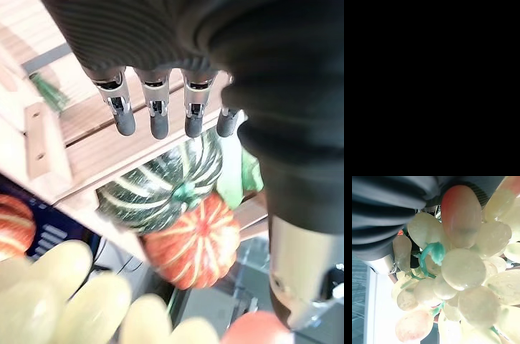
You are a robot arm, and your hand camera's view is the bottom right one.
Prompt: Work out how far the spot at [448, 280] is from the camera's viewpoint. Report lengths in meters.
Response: 0.072 m

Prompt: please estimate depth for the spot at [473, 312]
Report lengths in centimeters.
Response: 6.5 cm

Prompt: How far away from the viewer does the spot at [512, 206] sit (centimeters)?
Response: 9.4 cm

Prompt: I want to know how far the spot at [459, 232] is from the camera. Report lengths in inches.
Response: 2.6 in

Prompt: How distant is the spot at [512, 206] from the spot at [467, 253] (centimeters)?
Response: 6.5 cm

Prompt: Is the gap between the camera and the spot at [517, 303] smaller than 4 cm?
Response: no

